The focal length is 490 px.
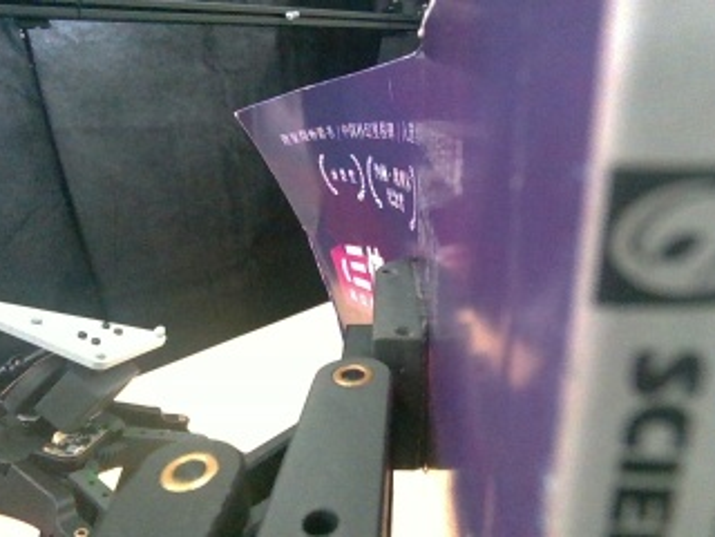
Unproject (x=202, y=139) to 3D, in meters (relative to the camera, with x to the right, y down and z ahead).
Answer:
(-0.378, -0.315, 1.220)

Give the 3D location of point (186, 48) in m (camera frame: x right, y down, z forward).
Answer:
(-0.391, -0.507, 1.145)

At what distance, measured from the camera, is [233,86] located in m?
1.226

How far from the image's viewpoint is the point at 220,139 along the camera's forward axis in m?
1.244

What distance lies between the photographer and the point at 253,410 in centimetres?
46.3

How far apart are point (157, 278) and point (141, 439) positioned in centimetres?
104.3

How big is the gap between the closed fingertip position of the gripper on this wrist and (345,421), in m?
0.049

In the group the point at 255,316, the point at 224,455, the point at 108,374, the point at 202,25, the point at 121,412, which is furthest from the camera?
the point at 255,316

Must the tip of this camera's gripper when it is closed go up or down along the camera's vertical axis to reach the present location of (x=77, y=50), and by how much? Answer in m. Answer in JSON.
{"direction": "up", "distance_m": 0.456}

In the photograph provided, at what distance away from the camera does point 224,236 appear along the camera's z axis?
4.341ft

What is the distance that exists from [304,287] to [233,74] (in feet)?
2.078

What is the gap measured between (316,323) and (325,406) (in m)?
0.553

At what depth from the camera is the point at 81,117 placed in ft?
3.529

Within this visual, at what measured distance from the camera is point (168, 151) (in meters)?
1.187

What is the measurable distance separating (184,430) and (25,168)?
974 millimetres

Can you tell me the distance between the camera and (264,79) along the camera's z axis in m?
1.264

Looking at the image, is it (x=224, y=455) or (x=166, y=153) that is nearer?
(x=224, y=455)

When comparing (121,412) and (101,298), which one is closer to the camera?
(121,412)

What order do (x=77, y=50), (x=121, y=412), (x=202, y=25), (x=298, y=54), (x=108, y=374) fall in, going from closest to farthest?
(x=108, y=374)
(x=121, y=412)
(x=77, y=50)
(x=202, y=25)
(x=298, y=54)

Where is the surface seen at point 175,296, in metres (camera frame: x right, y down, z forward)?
(-0.466, 0.072, 1.290)

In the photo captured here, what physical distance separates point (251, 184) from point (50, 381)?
1125mm

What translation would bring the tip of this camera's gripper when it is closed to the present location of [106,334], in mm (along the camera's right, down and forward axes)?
(-146, 28, 148)

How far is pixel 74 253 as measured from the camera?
1.130 meters

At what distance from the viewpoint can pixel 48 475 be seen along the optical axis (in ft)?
0.744

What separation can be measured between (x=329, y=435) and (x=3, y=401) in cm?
24.8

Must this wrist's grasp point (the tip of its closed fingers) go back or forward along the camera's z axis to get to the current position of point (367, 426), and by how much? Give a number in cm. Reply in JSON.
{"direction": "back", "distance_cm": 4.3}
